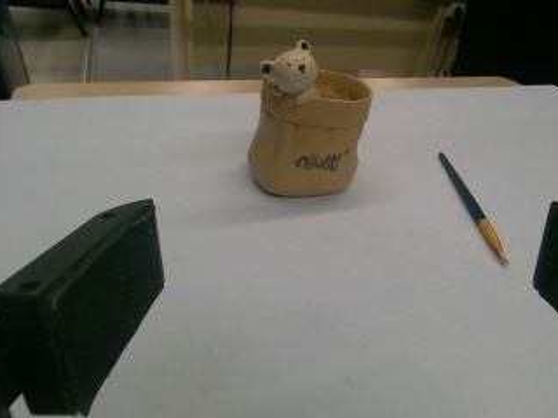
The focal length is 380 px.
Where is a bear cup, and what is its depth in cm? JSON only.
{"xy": [302, 154], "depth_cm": 25.8}
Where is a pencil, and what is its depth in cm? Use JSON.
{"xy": [471, 204], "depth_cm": 30.2}
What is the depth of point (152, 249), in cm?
8.8
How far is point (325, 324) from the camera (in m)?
0.20
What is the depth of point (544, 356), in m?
0.20
